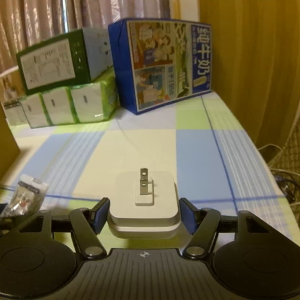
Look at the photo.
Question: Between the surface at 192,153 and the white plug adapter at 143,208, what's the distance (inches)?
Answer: Approximately 7.3 in

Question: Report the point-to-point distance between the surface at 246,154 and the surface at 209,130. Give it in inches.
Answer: Approximately 3.7 in

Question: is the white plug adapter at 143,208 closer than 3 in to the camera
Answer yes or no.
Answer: No

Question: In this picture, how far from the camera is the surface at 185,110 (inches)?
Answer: Approximately 16.2 in

